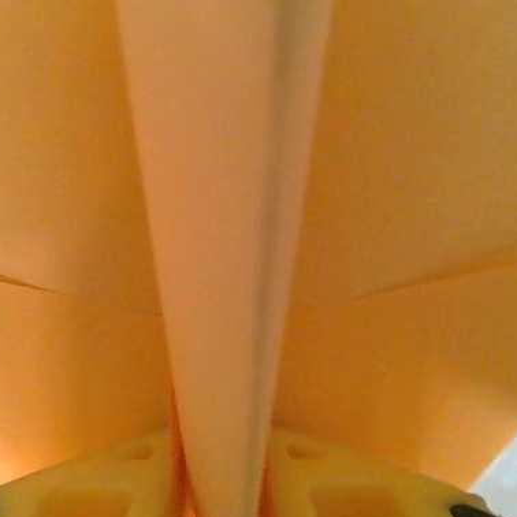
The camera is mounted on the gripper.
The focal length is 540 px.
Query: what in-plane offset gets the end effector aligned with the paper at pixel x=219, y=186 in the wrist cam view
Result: Left 0.1 cm / up 5.0 cm
